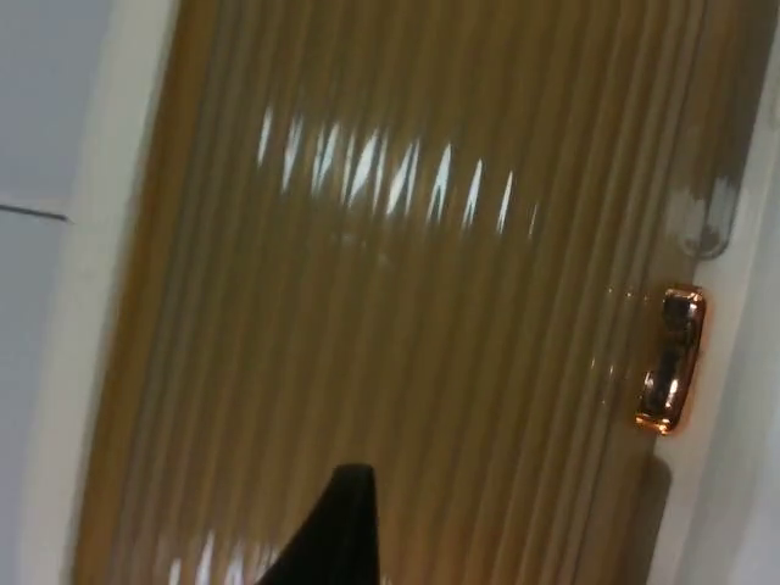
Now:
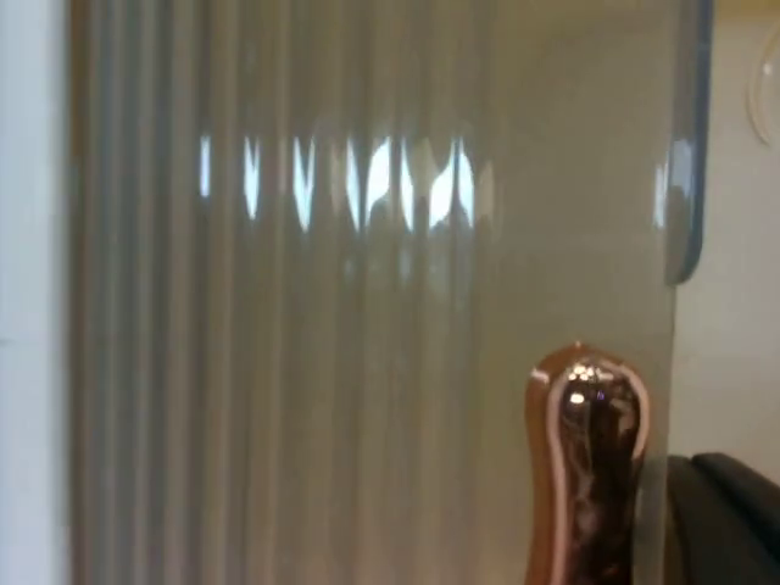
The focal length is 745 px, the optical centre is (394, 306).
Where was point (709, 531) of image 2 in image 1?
on the gripper
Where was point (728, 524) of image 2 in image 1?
on the gripper
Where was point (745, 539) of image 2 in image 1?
on the gripper
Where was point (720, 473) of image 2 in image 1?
on the gripper
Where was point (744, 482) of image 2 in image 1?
on the gripper
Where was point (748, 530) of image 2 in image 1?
on the gripper
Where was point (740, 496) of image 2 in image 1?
on the gripper
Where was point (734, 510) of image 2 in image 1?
on the gripper
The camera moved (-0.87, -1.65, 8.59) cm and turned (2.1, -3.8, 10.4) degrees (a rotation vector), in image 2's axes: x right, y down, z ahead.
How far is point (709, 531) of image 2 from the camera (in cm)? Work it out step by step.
In image 1: it moves with the camera, so can't triangulate
Depth ≈ 9.3 cm
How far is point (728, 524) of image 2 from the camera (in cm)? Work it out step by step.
In image 1: it moves with the camera, so can't triangulate
Depth ≈ 9.5 cm
